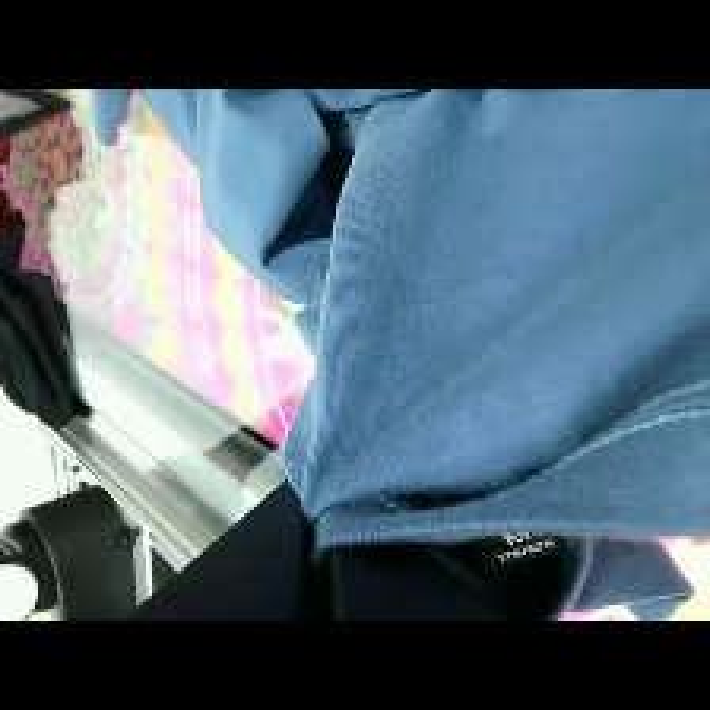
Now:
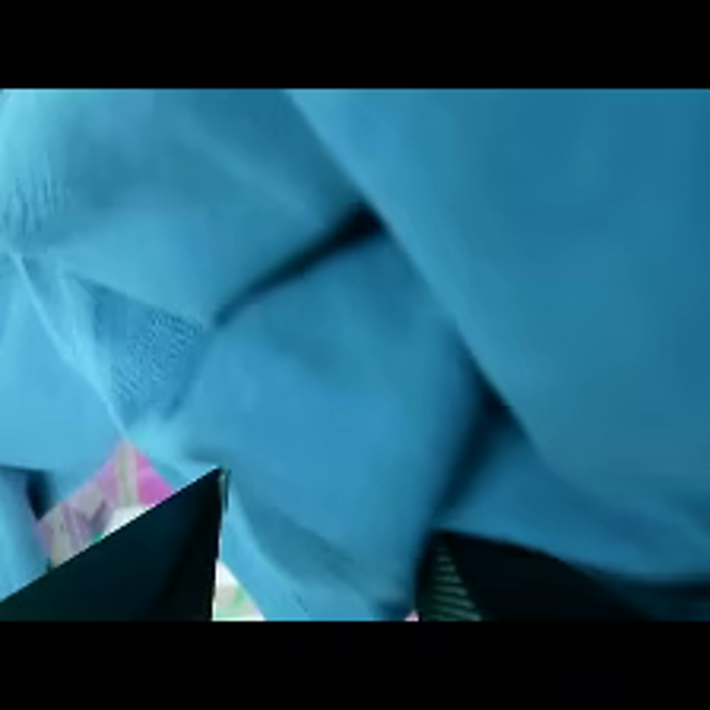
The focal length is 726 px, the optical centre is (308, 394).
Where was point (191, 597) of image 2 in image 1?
on the gripper
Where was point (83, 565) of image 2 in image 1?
on the gripper
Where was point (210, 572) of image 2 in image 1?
on the gripper
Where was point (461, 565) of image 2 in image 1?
on the gripper
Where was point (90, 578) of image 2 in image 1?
on the gripper
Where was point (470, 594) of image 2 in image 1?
on the gripper
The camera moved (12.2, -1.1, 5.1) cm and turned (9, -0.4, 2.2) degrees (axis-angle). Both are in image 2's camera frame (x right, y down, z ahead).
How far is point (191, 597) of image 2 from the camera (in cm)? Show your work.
Same point in image 1: it moves with the camera, so can't triangulate
Depth by eye ~ 16.3 cm
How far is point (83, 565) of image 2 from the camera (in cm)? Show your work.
Same point in image 1: it moves with the camera, so can't triangulate
Depth by eye ~ 13.5 cm
